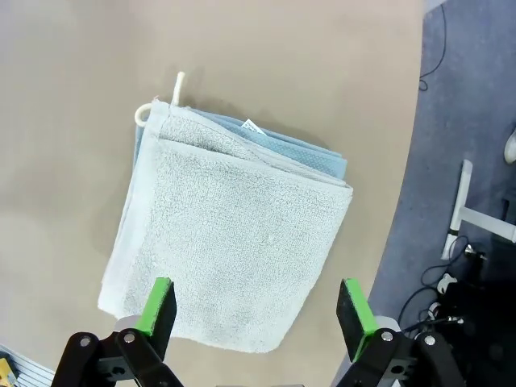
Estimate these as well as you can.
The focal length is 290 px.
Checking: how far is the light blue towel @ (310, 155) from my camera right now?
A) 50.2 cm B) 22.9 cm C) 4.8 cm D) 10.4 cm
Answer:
B)
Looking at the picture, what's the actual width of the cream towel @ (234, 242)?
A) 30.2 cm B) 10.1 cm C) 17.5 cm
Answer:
C)
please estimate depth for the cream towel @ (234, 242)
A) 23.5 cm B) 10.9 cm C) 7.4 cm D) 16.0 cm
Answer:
A)
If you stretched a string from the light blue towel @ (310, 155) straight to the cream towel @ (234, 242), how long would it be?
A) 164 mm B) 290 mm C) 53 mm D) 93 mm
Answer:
D)
